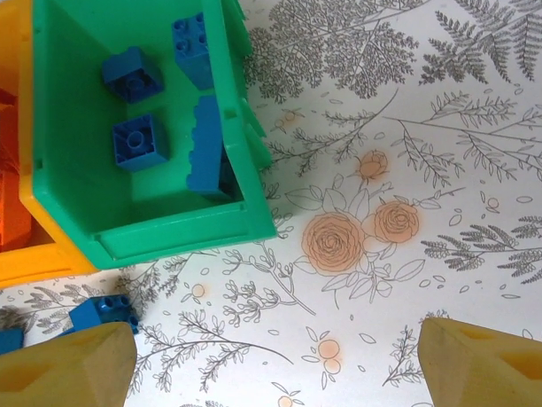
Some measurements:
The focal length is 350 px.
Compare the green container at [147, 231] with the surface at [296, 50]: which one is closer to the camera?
the green container at [147, 231]
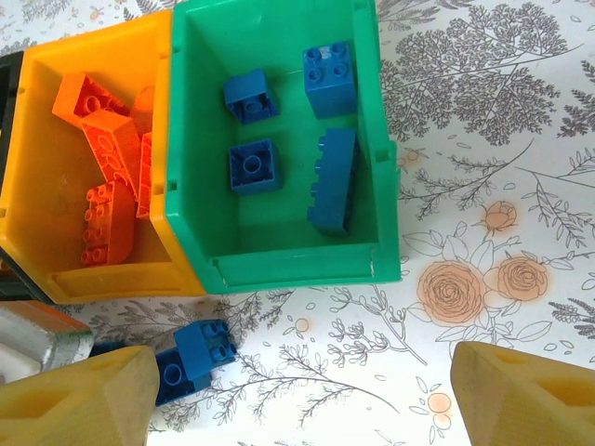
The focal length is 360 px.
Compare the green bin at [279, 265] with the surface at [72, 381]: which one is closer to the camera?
the surface at [72, 381]
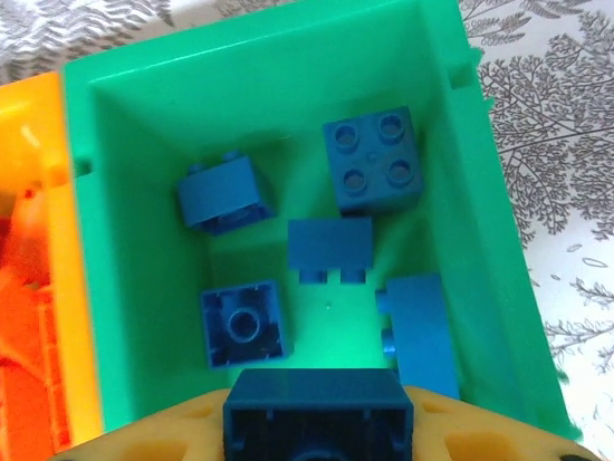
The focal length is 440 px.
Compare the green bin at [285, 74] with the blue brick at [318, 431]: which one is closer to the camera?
the blue brick
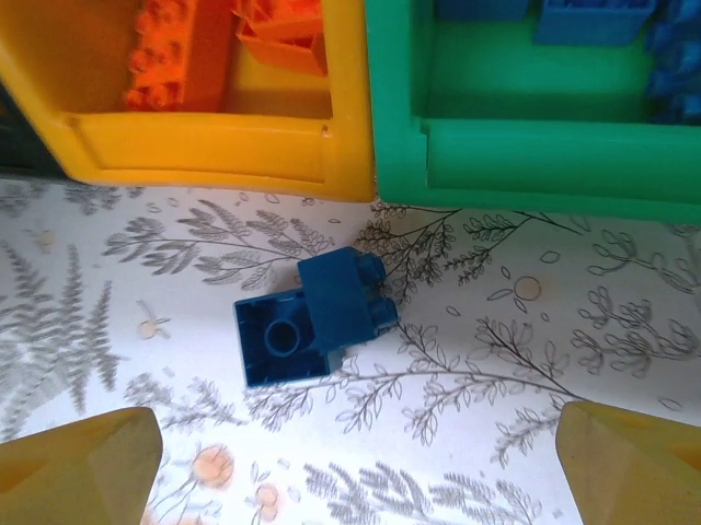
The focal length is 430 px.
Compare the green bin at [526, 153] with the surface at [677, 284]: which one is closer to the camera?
the green bin at [526, 153]
